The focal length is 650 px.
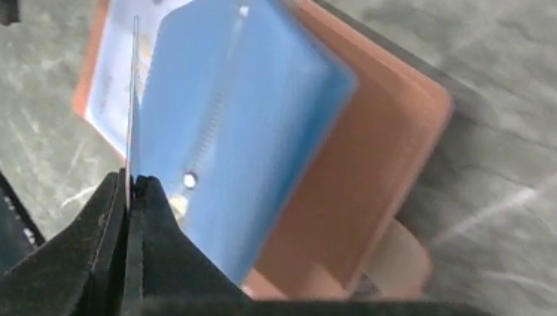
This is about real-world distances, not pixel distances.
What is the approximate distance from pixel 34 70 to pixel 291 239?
197 millimetres

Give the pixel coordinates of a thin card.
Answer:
(131, 88)

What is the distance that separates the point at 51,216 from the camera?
0.35 meters

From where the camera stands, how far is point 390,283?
0.20 metres

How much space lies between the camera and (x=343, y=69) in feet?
0.56

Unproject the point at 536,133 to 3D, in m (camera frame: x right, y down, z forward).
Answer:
(0.062, -0.007, 0.172)

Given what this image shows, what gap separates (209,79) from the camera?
0.20m

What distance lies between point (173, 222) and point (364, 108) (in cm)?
9.2

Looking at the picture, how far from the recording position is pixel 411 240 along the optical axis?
0.640ft

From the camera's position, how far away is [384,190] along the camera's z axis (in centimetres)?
19.2

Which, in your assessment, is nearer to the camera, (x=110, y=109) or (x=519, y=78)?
(x=519, y=78)

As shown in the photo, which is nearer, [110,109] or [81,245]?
[81,245]

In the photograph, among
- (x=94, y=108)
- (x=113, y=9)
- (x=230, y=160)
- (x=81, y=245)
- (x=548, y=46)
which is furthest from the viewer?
(x=94, y=108)

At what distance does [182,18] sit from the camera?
8.70 inches

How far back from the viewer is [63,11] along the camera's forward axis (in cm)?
30.4

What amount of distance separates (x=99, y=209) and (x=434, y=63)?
0.11 m

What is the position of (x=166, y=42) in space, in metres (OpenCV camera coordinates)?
(-0.040, -0.041, 0.224)
